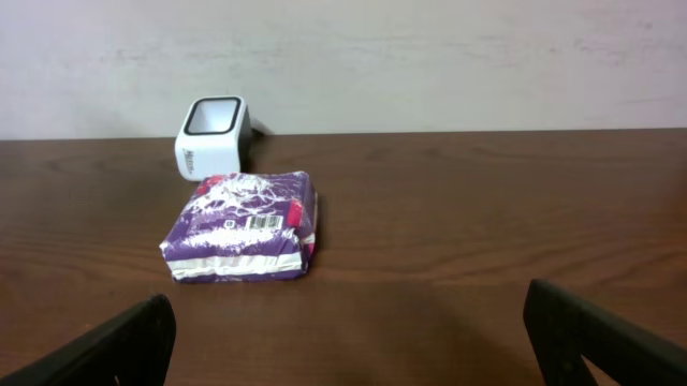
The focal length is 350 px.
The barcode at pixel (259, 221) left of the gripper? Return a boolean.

true

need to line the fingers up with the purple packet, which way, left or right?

left

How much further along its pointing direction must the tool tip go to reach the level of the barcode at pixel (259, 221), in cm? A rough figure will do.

20 cm

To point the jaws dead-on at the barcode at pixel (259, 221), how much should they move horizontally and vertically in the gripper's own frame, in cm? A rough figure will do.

7 cm to the left and 8 cm down

